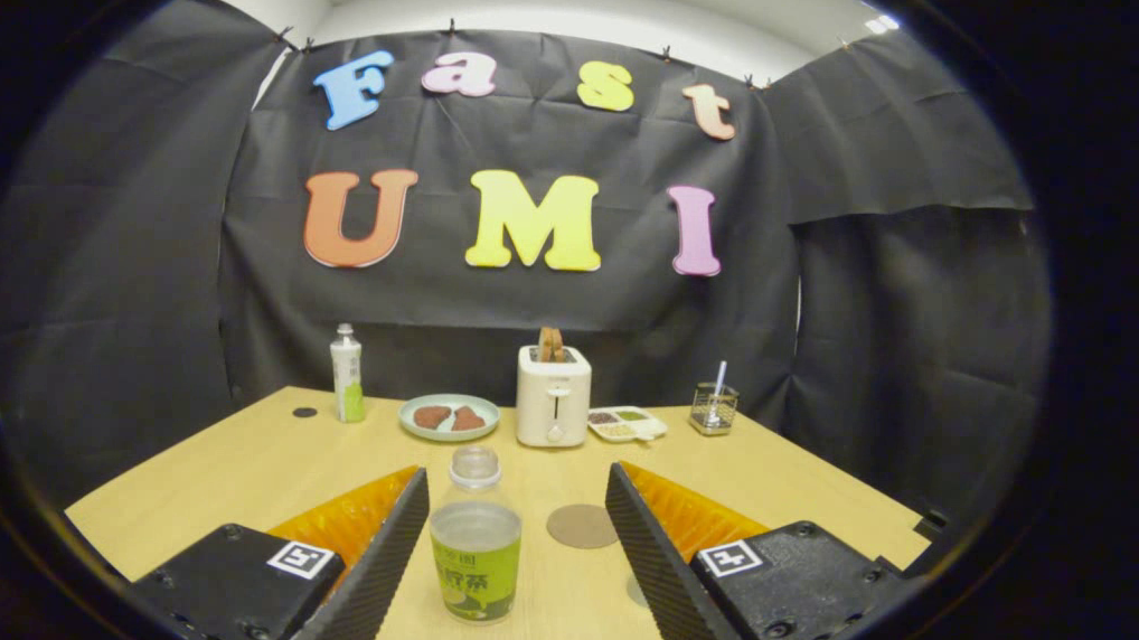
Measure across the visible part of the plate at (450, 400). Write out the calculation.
Physical size ≈ 20.1 cm
Edges: (399, 417), (499, 417)
Size in the image = 499 - 399 = 100 px
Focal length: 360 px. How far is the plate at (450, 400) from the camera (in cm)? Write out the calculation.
Depth = focal length * physical size / size in the image = 360 * 20.1 / 100 = 72.4 cm
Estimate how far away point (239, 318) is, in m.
0.780
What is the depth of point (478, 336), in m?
0.886
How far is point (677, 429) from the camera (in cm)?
69.4
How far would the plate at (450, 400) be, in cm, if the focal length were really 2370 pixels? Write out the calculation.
Depth = focal length * physical size / size in the image = 2370 * 20.1 / 100 = 476.4 cm
